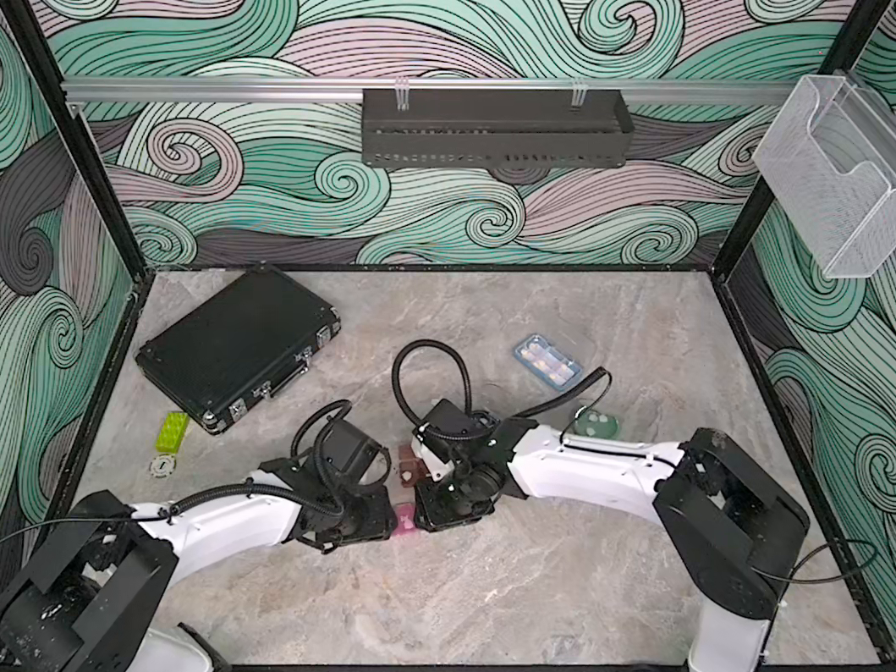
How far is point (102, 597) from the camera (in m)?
0.436
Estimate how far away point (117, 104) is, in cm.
101.3
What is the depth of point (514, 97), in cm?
97.1
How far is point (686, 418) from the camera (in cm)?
102.0
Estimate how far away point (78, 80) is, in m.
0.964
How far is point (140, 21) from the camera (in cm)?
91.6
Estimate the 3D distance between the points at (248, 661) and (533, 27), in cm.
96.5
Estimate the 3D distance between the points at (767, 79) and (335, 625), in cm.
104.5
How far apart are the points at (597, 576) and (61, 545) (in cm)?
68.5
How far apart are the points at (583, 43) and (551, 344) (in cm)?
49.2
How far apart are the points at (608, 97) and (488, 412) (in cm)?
53.2
